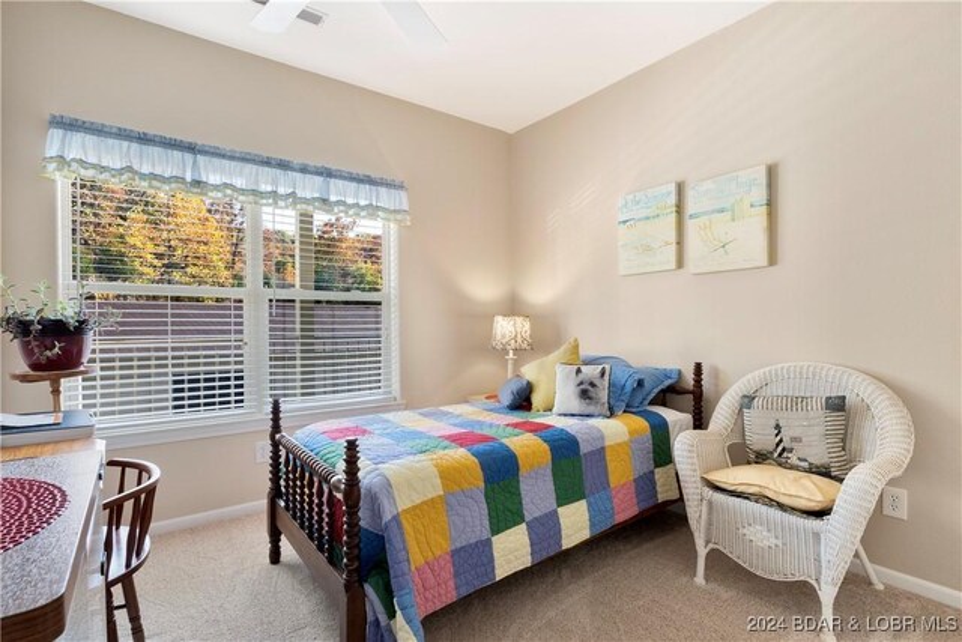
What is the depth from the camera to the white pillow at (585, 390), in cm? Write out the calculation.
Opposite edges: (555, 390), (609, 390)
Physical size across the view ≈ 30.3 cm
Size in the image = 609 - 555 = 54 px
Focal length ≈ 490 px
Depth = focal length × physical size / size in the image = 490 × 30.3 / 54 = 274.9 cm
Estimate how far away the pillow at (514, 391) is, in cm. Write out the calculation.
Opposite edges: (514, 376), (514, 410)
Physical size across the view ≈ 21.1 cm
Size in the image = 410 - 376 = 34 px
Depth = focal length × physical size / size in the image = 490 × 21.1 / 34 = 304.1 cm
